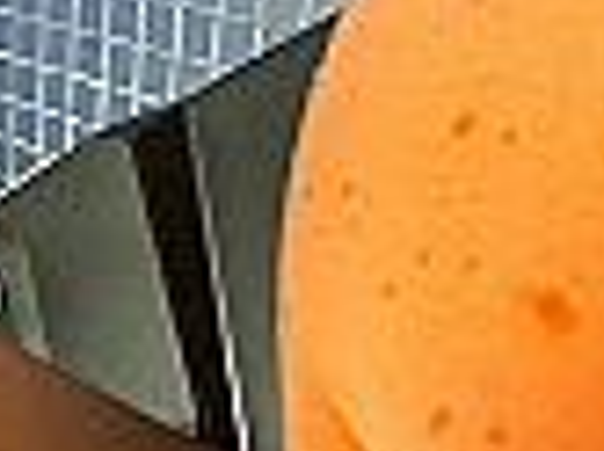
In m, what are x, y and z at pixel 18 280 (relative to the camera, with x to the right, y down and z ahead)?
(-0.200, 0.040, 0.481)

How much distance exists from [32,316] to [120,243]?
0.355 feet

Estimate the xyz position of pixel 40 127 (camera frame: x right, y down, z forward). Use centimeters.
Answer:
(-33.6, -12.5, 88.8)

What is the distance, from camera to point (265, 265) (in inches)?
15.71

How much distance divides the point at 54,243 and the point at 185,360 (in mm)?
135

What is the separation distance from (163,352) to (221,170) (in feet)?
0.40

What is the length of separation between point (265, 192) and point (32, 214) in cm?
17.9

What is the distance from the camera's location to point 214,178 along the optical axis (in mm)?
428

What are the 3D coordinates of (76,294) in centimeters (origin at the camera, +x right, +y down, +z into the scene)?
(-15.1, 4.8, 45.1)

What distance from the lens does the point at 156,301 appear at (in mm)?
406

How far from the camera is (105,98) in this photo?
81.2 centimetres

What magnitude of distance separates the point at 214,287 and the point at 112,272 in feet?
0.22

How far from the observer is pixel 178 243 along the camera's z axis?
416mm

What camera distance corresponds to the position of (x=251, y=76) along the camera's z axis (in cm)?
41.5

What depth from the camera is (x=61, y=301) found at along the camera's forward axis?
460mm

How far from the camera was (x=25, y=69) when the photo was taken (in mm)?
880

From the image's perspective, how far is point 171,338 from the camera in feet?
1.32

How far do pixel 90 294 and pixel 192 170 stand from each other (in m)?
0.11
